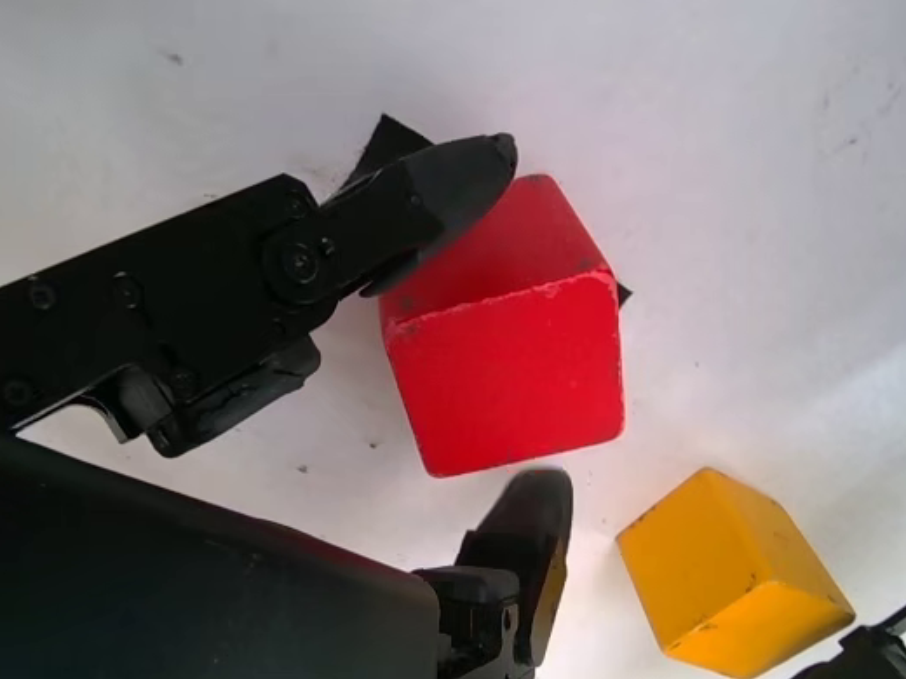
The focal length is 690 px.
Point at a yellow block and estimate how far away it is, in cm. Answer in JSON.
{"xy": [737, 596], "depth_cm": 21.0}
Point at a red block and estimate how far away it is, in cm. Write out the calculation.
Location: (500, 335)
Opposite edges: (386, 351), (615, 297)
Size in the image = √((615 - 386)² + (351 - 297)²) = 235 px
Actual size ≈ 4.5 cm
Distance from the camera = focal length · actual size / size in the image = 690 · 4.5 / 235 = 13.2 cm
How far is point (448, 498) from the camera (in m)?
0.240
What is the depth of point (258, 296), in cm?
8.8
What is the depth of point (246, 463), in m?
0.223
